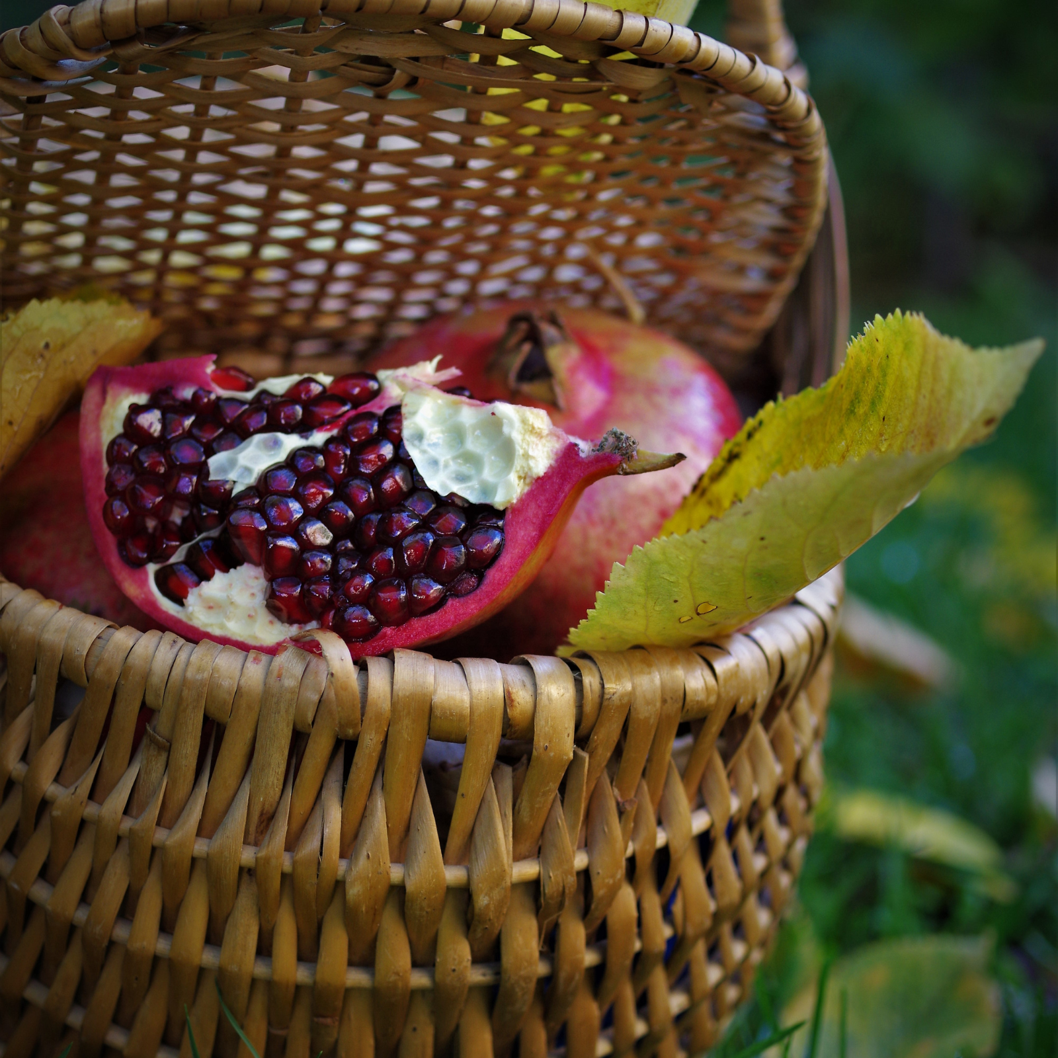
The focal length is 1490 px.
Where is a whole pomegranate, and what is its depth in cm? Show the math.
Pixel: (581, 405)
Endpoints: (562, 640), (578, 310)
Span in pixels = sqrt((578 - 562)^2 + (640 - 310)^2) = 330 px
Real span ≈ 6.8 cm
Distance from the camera = focal length * real span / span in pixels = 1490 * 6.8 / 330 = 30.7 cm
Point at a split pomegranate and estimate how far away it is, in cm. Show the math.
Pixel: (323, 500)
Endpoints: (86, 492), (670, 463)
Span in pixels = sqrt((670 - 86)^2 + (492 - 463)^2) = 585 px
Real span ≈ 10.2 cm
Distance from the camera = focal length * real span / span in pixels = 1490 * 10.2 / 585 = 26.0 cm
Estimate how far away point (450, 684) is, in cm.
23.6
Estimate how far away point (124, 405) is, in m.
0.274
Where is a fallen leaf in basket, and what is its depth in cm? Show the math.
Pixel: (807, 484)
Endpoints: (579, 649), (1039, 341)
Span in pixels = sqrt((1039 - 579)^2 + (649 - 341)^2) = 554 px
Real span ≈ 9.2 cm
Distance from the camera = focal length * real span / span in pixels = 1490 * 9.2 / 554 = 24.7 cm
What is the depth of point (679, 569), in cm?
24.5
